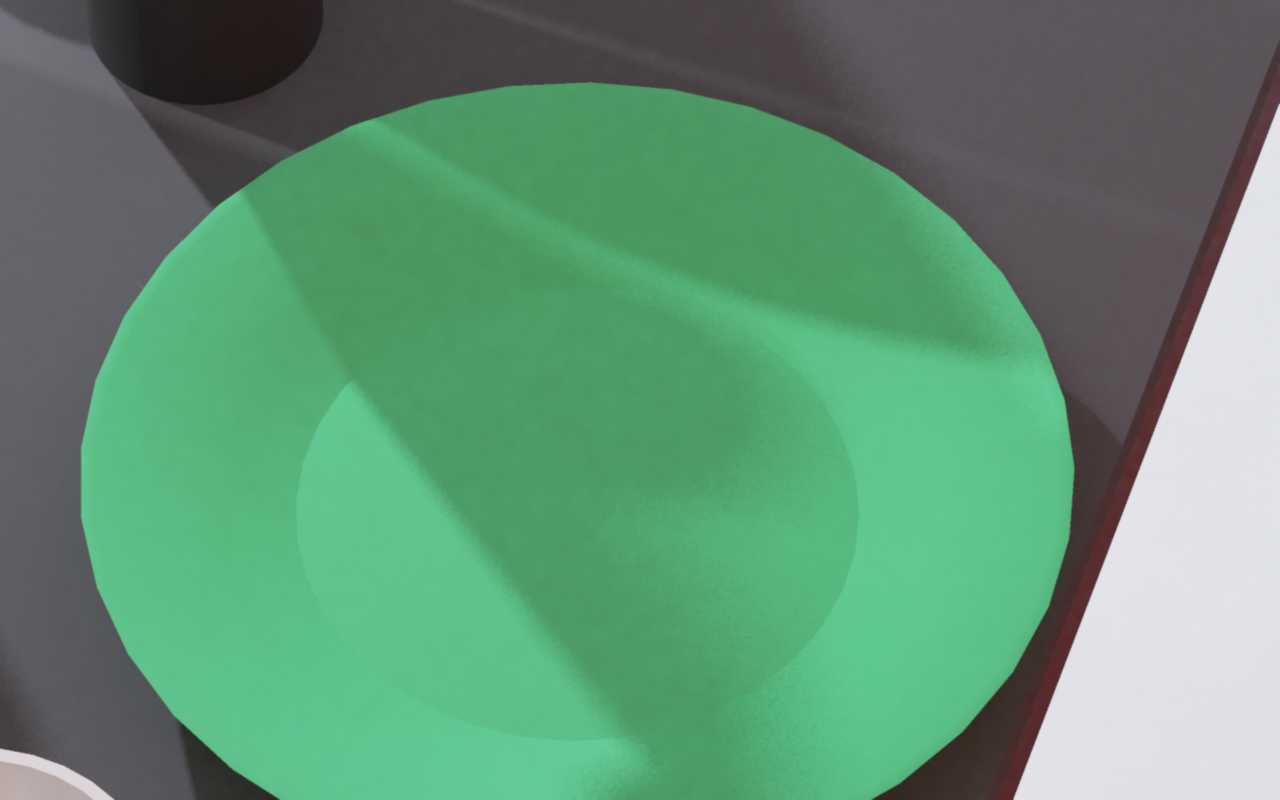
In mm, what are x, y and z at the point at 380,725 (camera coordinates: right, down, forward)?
(-59, 74, 1238)

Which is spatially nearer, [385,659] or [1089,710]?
[385,659]

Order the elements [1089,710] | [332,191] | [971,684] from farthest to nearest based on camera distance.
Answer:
[1089,710] → [332,191] → [971,684]

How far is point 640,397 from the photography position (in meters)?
1.30

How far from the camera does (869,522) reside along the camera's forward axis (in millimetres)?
1278

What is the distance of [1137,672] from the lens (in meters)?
1.99

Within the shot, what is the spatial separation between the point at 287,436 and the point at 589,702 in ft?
0.34

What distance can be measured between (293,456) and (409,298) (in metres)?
0.05

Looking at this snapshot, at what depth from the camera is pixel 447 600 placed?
126.5 centimetres

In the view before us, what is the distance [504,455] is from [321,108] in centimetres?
12.1

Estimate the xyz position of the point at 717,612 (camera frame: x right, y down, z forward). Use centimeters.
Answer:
(1.8, 4.9, 126.3)

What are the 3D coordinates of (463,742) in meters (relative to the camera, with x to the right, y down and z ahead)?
(-0.040, 0.078, 1.238)

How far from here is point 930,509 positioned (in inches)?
50.17

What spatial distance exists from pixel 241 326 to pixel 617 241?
96 mm

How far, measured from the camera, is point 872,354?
1303mm

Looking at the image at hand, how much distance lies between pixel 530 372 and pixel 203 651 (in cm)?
11.8

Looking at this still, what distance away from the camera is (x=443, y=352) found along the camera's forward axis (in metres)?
1.31

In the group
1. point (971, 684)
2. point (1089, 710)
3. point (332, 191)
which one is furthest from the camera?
point (1089, 710)

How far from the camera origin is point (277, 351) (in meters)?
1.30

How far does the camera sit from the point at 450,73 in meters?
1.37

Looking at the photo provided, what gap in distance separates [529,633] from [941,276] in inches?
5.38
